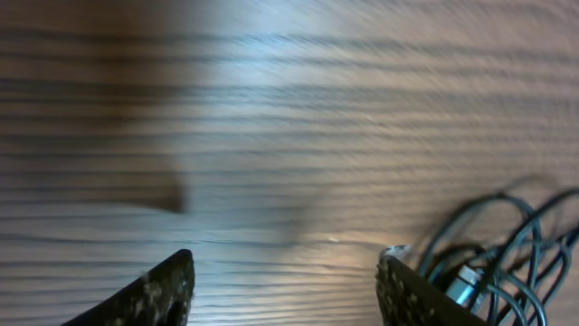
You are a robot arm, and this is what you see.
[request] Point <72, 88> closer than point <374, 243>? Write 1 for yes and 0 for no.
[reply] 1
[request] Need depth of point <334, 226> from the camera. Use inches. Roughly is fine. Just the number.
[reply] 5
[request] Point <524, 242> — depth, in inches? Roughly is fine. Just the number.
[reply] 8
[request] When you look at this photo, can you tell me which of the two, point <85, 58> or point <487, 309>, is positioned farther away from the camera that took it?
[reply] point <487, 309>
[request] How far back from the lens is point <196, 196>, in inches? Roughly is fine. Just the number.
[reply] 4
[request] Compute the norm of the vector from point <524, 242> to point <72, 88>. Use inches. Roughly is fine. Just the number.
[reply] 10
